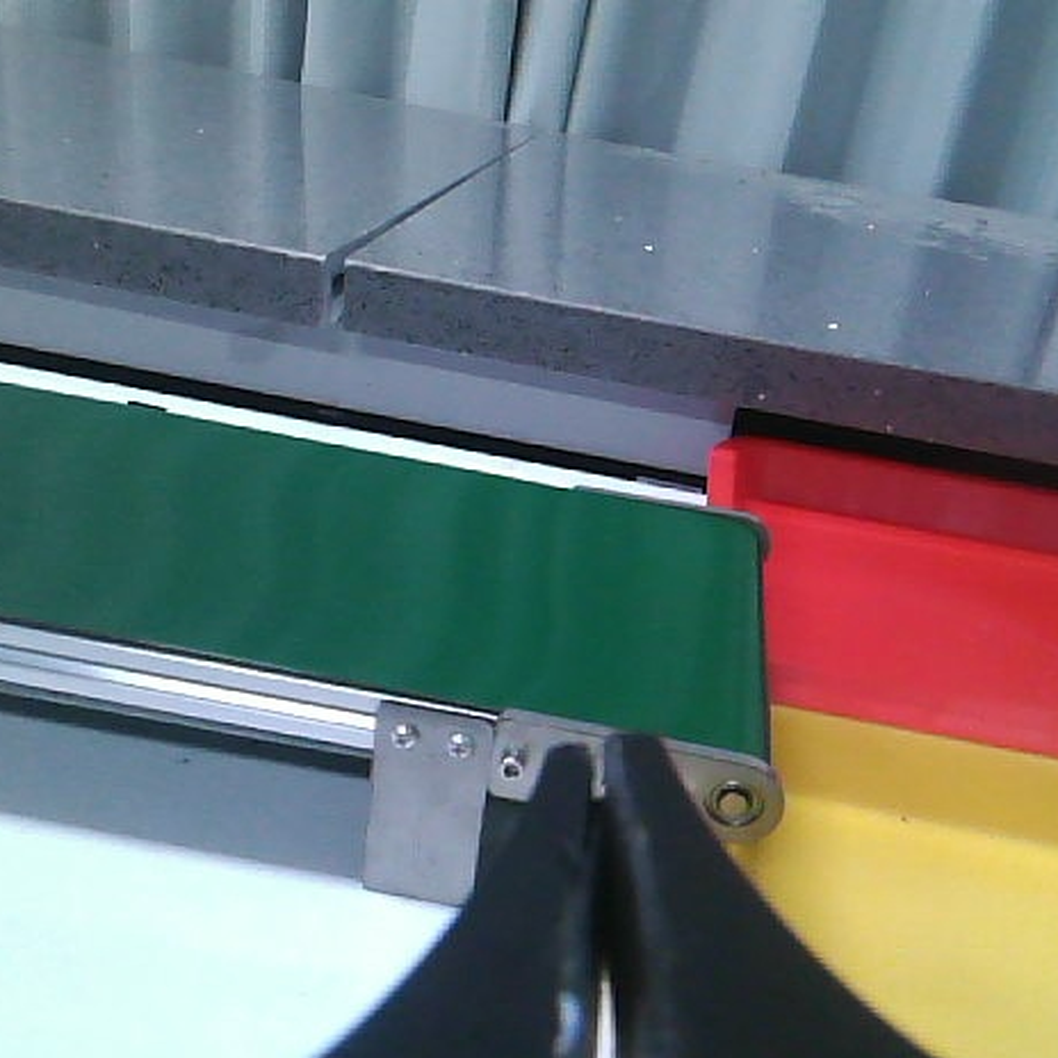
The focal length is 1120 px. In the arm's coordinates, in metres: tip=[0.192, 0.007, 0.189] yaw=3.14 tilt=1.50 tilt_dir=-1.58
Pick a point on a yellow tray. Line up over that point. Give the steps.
Yellow tray: at (972, 938)
Where the gripper would land: below the picture
Error right in the picture ≈ 0.135 m
Error up in the picture ≈ 0.174 m
Picture right, in the arm's axes = (cos(yaw), sin(yaw)) = (cos(3.14), sin(3.14)) = (-1.000, 0.002)
Picture up, in the arm's axes = (-sin(yaw), cos(yaw)) = (-0.002, -1.000)
Move = error right · picture right + error up · picture up = 0.135 · (-1.000, 0.002) + 0.174 · (-0.002, -1.000) = (-0.135, -0.174) m
New position = tip + move = (0.192, 0.007) + (-0.135, -0.174) = (0.057, -0.167) m
Distance to move = √((-0.135)² + (-0.174)²) = 0.220 m
Lined up to begin with (within 0.02 m)? 0.220 ≥ 0.02, so no
